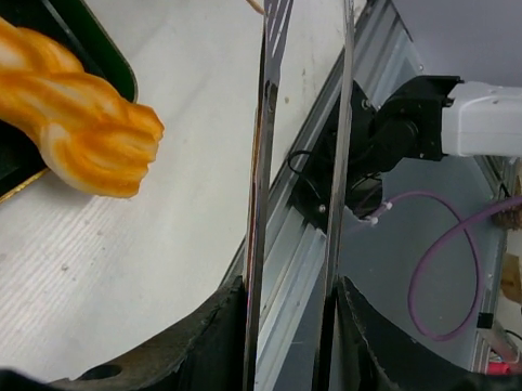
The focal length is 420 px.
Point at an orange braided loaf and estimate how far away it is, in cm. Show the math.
Location: (96, 138)
Opposite edges: (19, 128), (72, 54)
Size in pixels = sqrt((72 - 19)**2 + (128 - 54)**2) = 91 px
Real size ~ 5.7 cm
Depth = focal length * real size / size in pixels = 420 * 5.7 / 91 = 26.3 cm
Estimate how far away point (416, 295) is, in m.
0.622
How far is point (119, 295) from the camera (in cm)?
30.7
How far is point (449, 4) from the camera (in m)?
0.619
